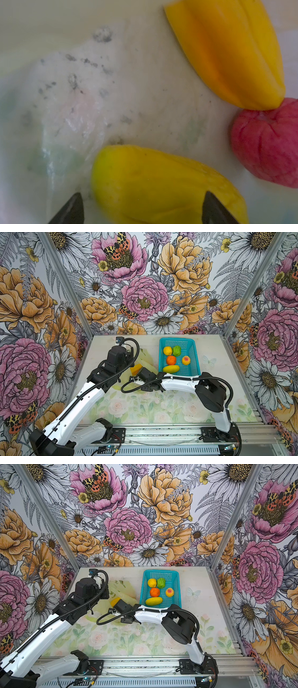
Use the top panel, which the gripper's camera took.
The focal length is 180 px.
- Side offset from my fingertips to the pink-red round fruit at pixel <282, 143>?
- 104 mm right, more or less.
- Lateral offset direction of the long orange-yellow fruit at pixel <229, 47> relative to the TCP: left or right?
- Right, judging by the image.
- The yellow fruit at pixel <163, 196> sits on which side of the fingers, left or right?
- For the yellow fruit at pixel <163, 196>, it's right.
